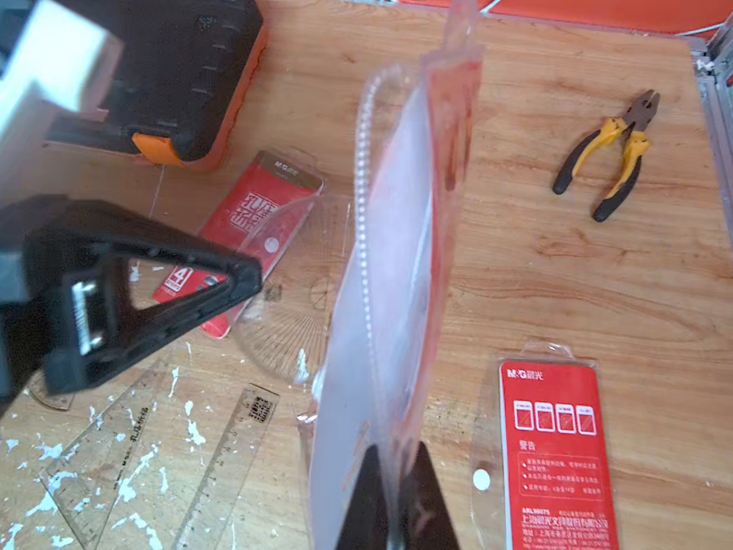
3D distance between the spot at pixel (107,371) and the spot at pixel (476,287) - 0.27 m
camera depth of the spot at pixel (380,528) - 0.08 m
the spot at pixel (107,371) range from camera - 0.17 m
the spot at pixel (476,287) z distance from camera - 0.36 m
